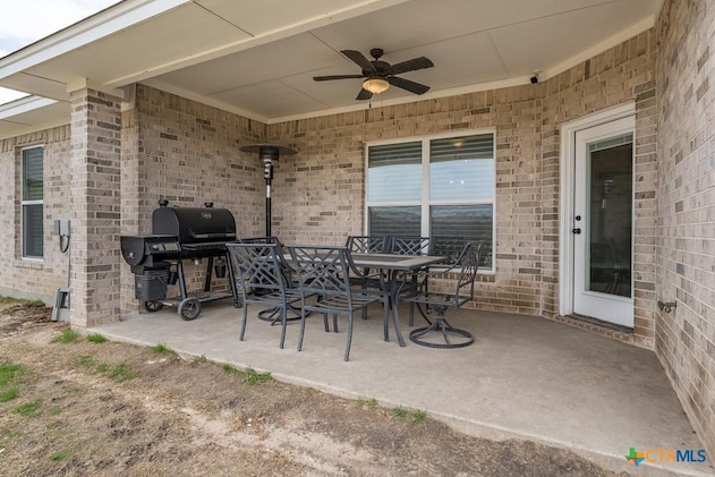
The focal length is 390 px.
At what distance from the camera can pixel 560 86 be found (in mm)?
4248

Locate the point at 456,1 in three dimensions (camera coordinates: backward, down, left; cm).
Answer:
(-304, -183, -76)

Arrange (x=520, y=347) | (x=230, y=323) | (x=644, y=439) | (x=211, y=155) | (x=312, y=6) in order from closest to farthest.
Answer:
1. (x=644, y=439)
2. (x=312, y=6)
3. (x=520, y=347)
4. (x=230, y=323)
5. (x=211, y=155)

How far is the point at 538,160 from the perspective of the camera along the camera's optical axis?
4.51m

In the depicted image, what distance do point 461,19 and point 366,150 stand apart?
259cm

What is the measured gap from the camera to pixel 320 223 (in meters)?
5.96

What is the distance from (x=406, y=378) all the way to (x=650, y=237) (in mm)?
2416

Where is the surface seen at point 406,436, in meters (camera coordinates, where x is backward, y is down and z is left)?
(-2.04, 1.03, -0.25)

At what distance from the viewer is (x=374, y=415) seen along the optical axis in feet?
7.43

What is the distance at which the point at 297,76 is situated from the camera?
4.59 m

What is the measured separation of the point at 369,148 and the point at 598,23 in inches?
121

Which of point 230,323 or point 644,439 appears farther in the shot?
point 230,323

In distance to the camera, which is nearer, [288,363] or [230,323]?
[288,363]

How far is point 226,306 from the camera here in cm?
504

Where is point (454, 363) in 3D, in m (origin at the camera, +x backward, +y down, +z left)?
(-2.94, 0.93, -0.73)

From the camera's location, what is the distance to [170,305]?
15.4ft

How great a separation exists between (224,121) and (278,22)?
3.09 meters

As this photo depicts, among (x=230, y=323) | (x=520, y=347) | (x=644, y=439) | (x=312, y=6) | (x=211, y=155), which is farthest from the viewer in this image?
(x=211, y=155)

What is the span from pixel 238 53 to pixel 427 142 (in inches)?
101

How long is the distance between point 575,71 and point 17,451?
5.30m

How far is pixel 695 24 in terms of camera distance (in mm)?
2127

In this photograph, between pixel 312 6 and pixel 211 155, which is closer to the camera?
pixel 312 6

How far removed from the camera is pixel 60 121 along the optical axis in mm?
6020
